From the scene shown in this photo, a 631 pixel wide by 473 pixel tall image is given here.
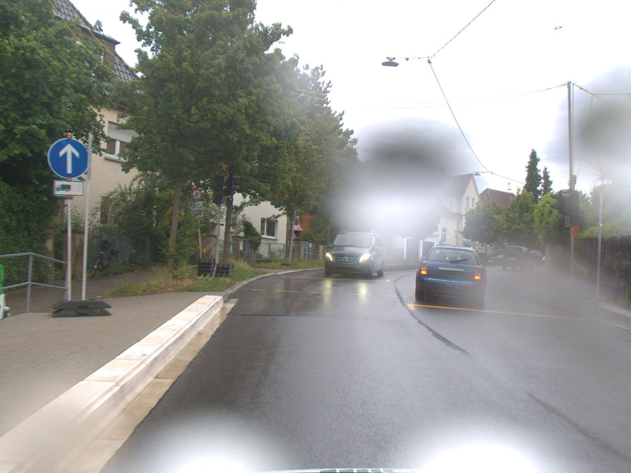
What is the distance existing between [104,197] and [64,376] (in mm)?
22017

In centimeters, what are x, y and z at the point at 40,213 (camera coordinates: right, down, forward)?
(-690, -56, 1620)

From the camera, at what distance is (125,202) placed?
23617mm

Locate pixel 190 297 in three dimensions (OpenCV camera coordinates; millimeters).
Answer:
(-2564, 1189, 13210)

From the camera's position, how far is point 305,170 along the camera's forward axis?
36.7 metres

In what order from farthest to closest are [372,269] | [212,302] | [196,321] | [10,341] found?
[372,269], [212,302], [196,321], [10,341]

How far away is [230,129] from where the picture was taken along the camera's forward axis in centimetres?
1478

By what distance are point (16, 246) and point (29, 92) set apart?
11.4 feet

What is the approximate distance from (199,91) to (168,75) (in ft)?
3.39

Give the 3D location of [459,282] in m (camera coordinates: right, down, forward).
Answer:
(3.36, 1.02, 14.75)

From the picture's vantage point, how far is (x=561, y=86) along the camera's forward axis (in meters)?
18.2

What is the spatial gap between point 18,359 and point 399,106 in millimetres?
14224

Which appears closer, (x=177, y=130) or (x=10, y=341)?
(x=10, y=341)

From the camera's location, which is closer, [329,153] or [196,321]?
[196,321]

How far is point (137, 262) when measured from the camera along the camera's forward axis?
2361 cm

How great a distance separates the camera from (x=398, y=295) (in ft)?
54.9

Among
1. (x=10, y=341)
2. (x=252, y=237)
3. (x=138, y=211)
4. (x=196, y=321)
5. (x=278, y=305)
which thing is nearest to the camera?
(x=10, y=341)

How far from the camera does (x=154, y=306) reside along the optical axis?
11.4m

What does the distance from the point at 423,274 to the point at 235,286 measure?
4.72 metres

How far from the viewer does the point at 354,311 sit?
1254 centimetres

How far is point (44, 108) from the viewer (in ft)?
50.8

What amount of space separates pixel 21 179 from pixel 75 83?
308 cm

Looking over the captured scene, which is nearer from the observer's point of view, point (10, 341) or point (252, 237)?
point (10, 341)
